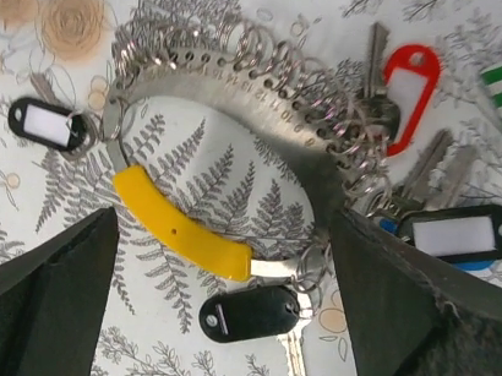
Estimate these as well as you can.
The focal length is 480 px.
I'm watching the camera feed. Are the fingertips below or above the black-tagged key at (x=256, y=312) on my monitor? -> In the frame, the fingertips are above the black-tagged key at (x=256, y=312).
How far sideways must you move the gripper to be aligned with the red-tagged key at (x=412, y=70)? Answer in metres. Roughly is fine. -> 0.08 m to the right, more or less.
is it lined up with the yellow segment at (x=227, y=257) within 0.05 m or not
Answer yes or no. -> no
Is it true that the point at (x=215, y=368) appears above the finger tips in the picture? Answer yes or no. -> No.
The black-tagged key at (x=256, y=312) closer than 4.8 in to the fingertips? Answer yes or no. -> yes
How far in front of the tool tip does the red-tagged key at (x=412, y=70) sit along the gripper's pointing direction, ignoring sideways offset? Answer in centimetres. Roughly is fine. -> Around 7 cm forward.
